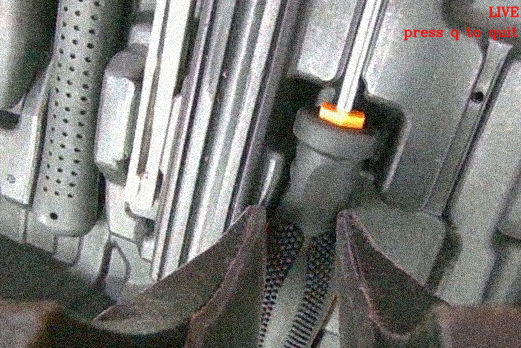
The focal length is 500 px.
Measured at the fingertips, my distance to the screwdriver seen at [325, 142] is 3.3 cm.
